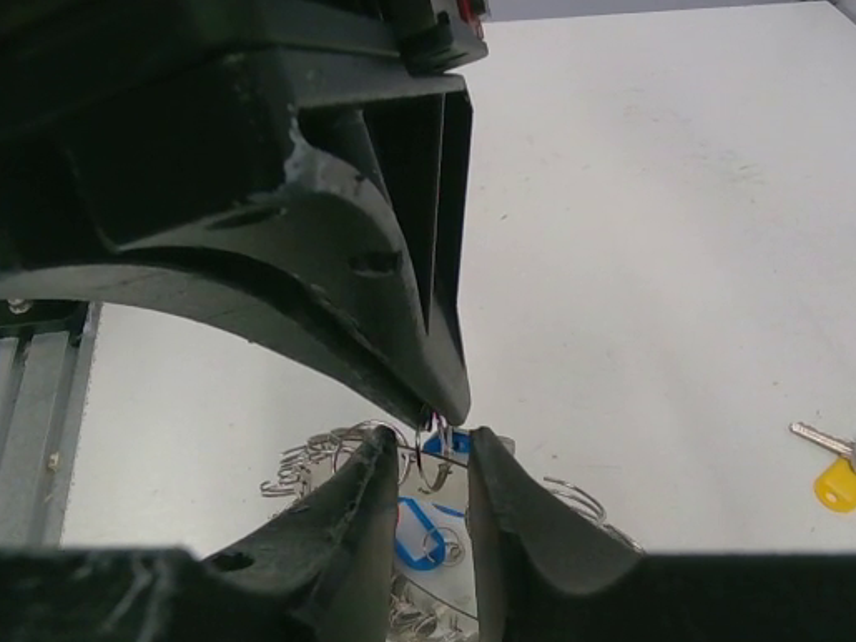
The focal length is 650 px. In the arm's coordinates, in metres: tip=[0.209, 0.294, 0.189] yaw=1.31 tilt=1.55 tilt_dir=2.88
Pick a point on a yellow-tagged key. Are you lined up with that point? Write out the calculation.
Yellow-tagged key: pixel (841, 488)
Going straight down, the gripper lands at: (433, 440)
Gap right in the image ≈ 0.213 m
Gap up in the image ≈ 0.080 m, ignoring height (the point only appears below the landing spot because of the viewpoint)
Image right, in the arm's axes = (cos(yaw), sin(yaw)) = (cos(1.31), sin(1.31)) = (0.258, 0.966)
Image up, in the arm's axes = (-sin(yaw), cos(yaw)) = (-0.966, 0.258)
Move = gap right × image right + gap up × image up = 0.213 × (0.258, 0.966) + 0.080 × (-0.966, 0.258) = (-0.022, 0.226) m
New position = tip + move = (0.209, 0.294) + (-0.022, 0.226) = (0.187, 0.520) m
Distance to move = √((-0.022)² + 0.226²) = 0.227 m
Lined up (within 0.02 m)? 0.227 ≥ 0.02, so no
